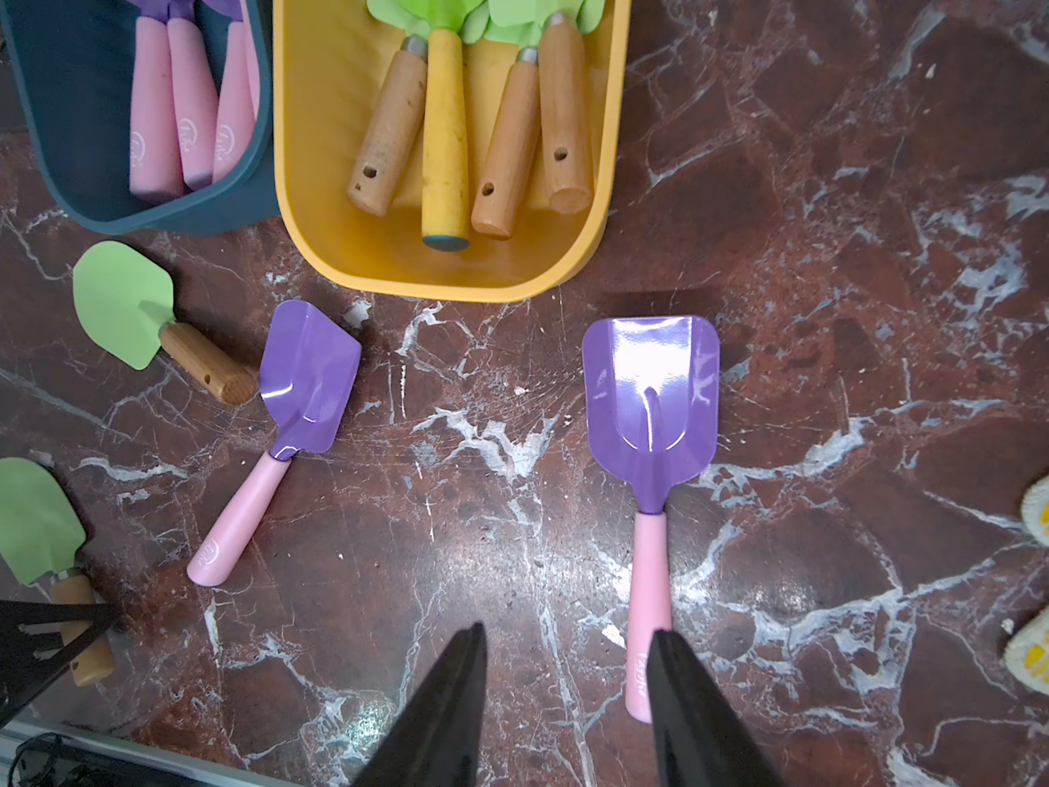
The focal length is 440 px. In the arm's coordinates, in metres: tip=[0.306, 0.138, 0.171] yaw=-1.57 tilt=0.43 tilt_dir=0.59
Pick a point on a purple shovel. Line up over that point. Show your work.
Purple shovel: at (651, 359)
Going straight down, the gripper lands at: (638, 463)
Error right in the picture ≈ 0.006 m
Error up in the picture ≈ 0.054 m
Picture right, in the arm's axes = (cos(yaw), sin(yaw)) = (cos(-1.57), sin(-1.57)) = (0.001, -1.000)
Picture up, in the arm's axes = (-sin(yaw), cos(yaw)) = (1.000, 0.001)
Move = error right · picture right + error up · picture up = 0.006 · (0.001, -1.000) + 0.054 · (1.000, 0.001) = (0.054, -0.006) m
New position = tip + move = (0.306, 0.138) + (0.054, -0.006) = (0.360, 0.132) m
Distance to move = √(0.054² + (-0.006)²) = 0.054 m
Lined up before the move (within 0.02 m)? 0.054 ≥ 0.02, so no
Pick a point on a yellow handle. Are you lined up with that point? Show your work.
Yellow handle: at (445, 157)
Going straight down, the gripper lands at: (638, 463)
Error right in the picture ≈ -0.100 m
Error up in the picture ≈ 0.151 m
Picture right, in the arm's axes = (cos(yaw), sin(yaw)) = (cos(-1.57), sin(-1.57)) = (0.001, -1.000)
Picture up, in the arm's axes = (-sin(yaw), cos(yaw)) = (1.000, 0.001)
Move = error right · picture right + error up · picture up = -0.100 · (0.001, -1.000) + 0.151 · (1.000, 0.001) = (0.151, 0.100) m
New position = tip + move = (0.306, 0.138) + (0.151, 0.100) = (0.457, 0.238) m
Distance to move = √(0.151² + 0.100²) = 0.181 m
Lined up (within 0.02 m)? 0.181 ≥ 0.02, so no
